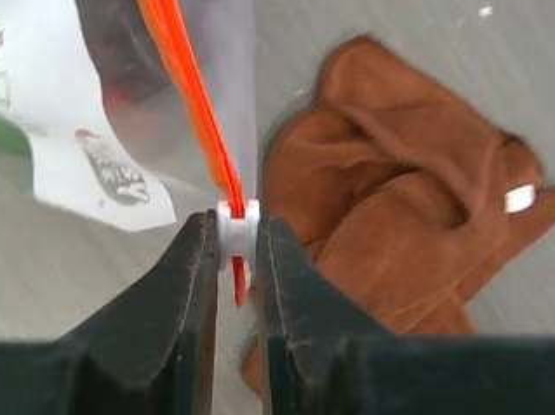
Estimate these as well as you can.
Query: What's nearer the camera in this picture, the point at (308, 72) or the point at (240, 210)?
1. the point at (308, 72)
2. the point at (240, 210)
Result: 2
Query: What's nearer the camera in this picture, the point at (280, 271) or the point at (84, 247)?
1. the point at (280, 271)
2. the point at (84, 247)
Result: 1
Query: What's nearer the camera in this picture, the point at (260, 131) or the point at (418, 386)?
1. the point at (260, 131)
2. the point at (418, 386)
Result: 2
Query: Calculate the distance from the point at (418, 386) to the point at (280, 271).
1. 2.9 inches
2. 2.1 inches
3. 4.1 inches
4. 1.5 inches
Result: 1
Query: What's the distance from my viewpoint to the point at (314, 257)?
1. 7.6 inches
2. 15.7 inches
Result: 2
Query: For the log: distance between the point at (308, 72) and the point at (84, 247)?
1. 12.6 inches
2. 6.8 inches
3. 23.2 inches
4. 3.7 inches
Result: 2
